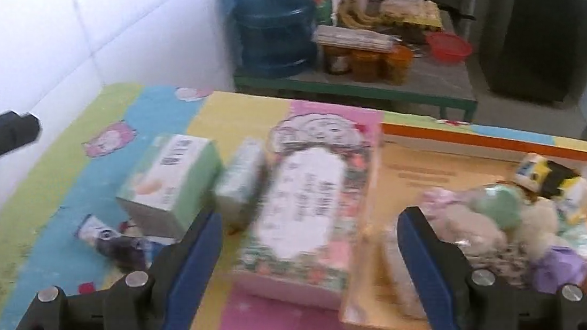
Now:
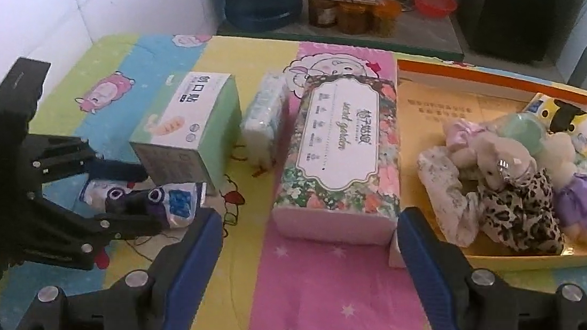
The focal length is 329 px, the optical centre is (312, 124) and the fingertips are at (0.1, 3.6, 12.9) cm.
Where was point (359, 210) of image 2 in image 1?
[304, 281]
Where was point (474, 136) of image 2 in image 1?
[443, 208]
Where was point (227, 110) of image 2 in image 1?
[206, 173]
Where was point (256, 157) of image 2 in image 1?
[228, 219]
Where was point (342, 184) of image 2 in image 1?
[291, 255]
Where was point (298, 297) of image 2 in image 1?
out of view
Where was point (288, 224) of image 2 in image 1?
[246, 284]
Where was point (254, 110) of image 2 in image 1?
[226, 176]
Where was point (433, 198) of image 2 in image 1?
[390, 269]
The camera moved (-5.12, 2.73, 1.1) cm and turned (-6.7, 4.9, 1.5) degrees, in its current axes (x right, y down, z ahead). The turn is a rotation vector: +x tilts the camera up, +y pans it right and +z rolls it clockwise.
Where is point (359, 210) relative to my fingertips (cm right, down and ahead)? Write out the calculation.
Match in image 1: (304, 281)
Lens distortion: significant, but it mostly cancels in the depth
With the camera's turn undone = (304, 281) rotated by (6.7, -4.9, -1.5) degrees = (280, 237)
Disparity in x = 280 − 359 = -79 px
Pixels from centre = 280 − 312 = -32 px
Depth = (focal length × move right − pixels from centre × move ahead) ÷ disparity = (329 × (-5.12) − (-32) × 1.1) ÷ (-79) = (-1684.48 − (-35.2)) ÷ (-79) = -1649.28 ÷ (-79) = 20.9 cm
Right of the camera ≈ 3.1 cm
Down from the camera ≈ 5.6 cm
Offset = (right, down, depth) − fingertips = (3.1, 5.6, 20.9) − (0.1, 3.6, 12.9) = (3.0, 2.0, 8.0) cm
Would the fingertips close on that exact spot? no
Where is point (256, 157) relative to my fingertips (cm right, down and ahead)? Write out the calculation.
Match in image 1: (228, 219)
Lens distortion: small
With the camera's turn undone = (228, 219) rotated by (6.7, -4.9, -1.5) degrees = (202, 183)
Disparity in x = 202 − 256 = -54 px
Pixels from centre = 202 − 312 = -110 px
Depth = (focal length × move right − pixels from centre × move ahead) ÷ disparity = (329 × (-5.12) − (-110) × 1.1) ÷ (-54) = (-1684.48 − (-121)) ÷ (-54) = -1563.48 ÷ (-54) = 29.0 cm
Right of the camera = (x − centre x) × depth ÷ focal length = (256 − 312) × 29.0 ÷ 329 = -4.9 cm
Down from the camera = (y − centre y) × depth ÷ focal length = (157 − 124) × 29.0 ÷ 329 = 2.9 cm
Offset = (right, down, depth) − fingertips = (-4.9, 2.9, 29.0) − (0.1, 3.6, 12.9) = (-5.0, -0.7, 16.1) cm
Would the fingertips close on that exact spot? no
